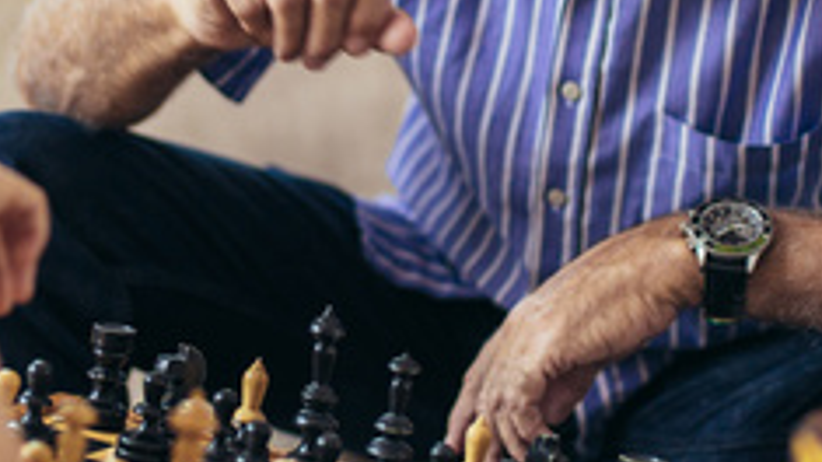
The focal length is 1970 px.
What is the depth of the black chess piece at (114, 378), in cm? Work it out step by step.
Opposite edges: (115, 322), (106, 433)
Actual size ≈ 7.4 cm
Size in the image = √((115 - 106)² + (433 - 322)²) = 111 px
Depth = focal length · actual size / size in the image = 1970 · 7.4 / 111 = 131.3 cm
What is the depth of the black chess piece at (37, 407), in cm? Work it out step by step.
Opposite edges: (35, 359), (35, 441)
Actual size ≈ 5.0 cm
Size in the image = 441 - 359 = 82 px
Depth = focal length · actual size / size in the image = 1970 · 5.0 / 82 = 120.1 cm
